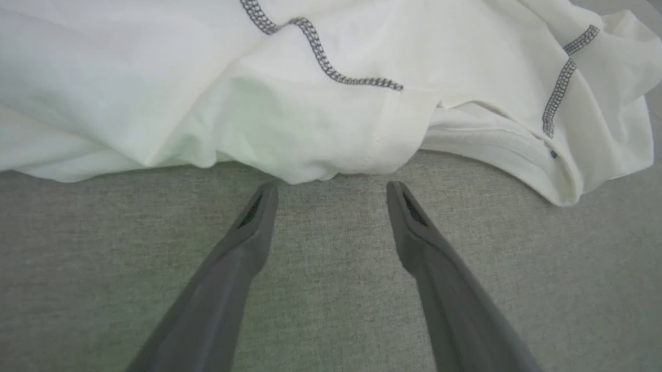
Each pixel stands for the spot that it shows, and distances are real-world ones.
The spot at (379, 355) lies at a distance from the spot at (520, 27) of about 229 millimeters.
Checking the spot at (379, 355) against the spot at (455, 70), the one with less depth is the spot at (379, 355).
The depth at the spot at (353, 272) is 127 millimeters.
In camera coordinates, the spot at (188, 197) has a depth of 112 millimeters.
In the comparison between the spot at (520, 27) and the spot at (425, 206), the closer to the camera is the spot at (425, 206).
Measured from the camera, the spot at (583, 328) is 168 millimeters away.
